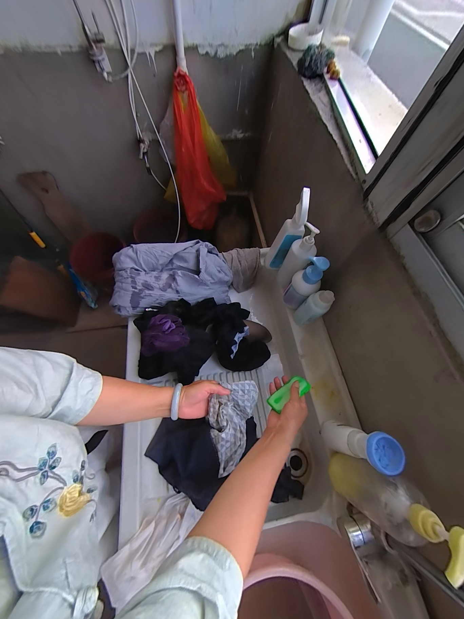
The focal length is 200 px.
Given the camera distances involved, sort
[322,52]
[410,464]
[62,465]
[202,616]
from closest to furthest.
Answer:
[202,616] < [62,465] < [410,464] < [322,52]

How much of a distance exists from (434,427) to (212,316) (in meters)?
0.502

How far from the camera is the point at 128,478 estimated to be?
0.450m

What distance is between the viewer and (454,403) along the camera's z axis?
0.997ft

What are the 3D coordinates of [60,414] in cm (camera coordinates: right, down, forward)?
(-26.5, 16.3, 30.8)

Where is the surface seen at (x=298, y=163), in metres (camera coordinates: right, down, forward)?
(0.240, -0.530, 0.723)

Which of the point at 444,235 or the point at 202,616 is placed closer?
the point at 202,616

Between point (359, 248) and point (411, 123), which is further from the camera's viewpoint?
point (359, 248)

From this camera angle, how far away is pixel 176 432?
47.4 cm

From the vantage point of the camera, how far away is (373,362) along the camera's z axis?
44.4cm

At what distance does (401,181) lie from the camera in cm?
33.7

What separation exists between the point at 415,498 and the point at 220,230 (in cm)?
133.5

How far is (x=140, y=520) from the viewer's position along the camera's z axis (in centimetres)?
42.3

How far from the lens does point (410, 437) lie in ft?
1.237

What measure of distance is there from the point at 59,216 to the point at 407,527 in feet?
6.186

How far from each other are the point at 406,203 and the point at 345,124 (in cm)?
33.6

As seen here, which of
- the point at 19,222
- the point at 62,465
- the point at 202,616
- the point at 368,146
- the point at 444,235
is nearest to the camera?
the point at 202,616

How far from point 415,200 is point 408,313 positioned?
186 mm

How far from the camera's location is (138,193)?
1293 millimetres

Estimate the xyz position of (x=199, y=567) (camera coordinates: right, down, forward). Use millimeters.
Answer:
(-38, 306, 236)

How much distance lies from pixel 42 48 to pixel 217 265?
1.049 m

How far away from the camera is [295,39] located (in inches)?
26.76

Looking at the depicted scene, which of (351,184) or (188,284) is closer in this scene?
(351,184)
